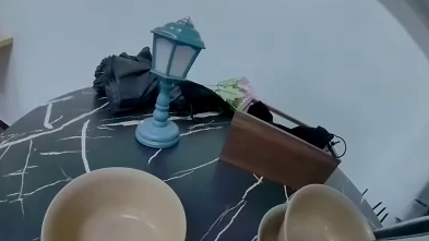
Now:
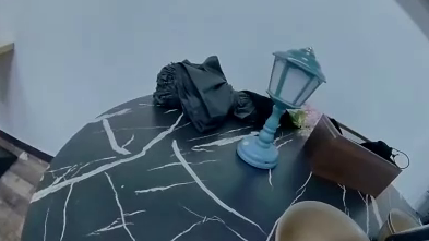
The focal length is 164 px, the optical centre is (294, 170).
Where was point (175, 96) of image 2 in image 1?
[104, 84]
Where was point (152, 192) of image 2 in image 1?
[49, 155]
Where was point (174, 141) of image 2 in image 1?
[88, 120]
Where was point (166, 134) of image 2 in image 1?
[86, 115]
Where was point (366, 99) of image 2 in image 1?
[331, 93]
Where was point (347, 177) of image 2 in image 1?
[266, 166]
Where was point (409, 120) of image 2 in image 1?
[388, 118]
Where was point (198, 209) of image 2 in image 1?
[68, 171]
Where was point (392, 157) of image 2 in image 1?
[331, 145]
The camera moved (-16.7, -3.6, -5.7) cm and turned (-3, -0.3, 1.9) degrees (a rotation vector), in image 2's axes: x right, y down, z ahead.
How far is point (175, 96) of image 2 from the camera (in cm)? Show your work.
Match in image 1: (104, 84)
Lens distortion: too large to triangulate
Estimated depth ≈ 23.3 cm
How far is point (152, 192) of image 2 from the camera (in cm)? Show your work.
Match in image 1: (49, 155)
Lens distortion: too large to triangulate
Estimated depth ≈ 14.0 cm
